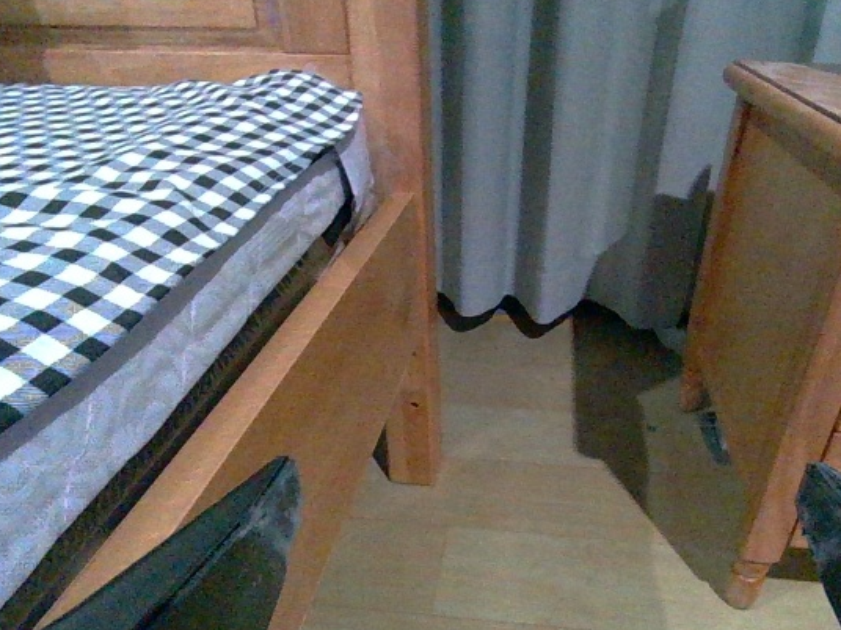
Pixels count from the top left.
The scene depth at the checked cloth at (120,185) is 12.0 in.
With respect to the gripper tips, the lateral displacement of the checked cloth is 7.5 in to the left.
